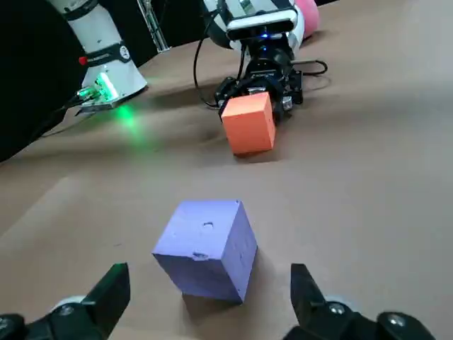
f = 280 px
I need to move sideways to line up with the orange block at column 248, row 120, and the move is 3.5 centimetres right.
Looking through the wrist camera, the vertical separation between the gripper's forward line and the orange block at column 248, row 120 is 9.8 centimetres up.
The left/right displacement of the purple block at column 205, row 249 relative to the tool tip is 0.7 centimetres left.
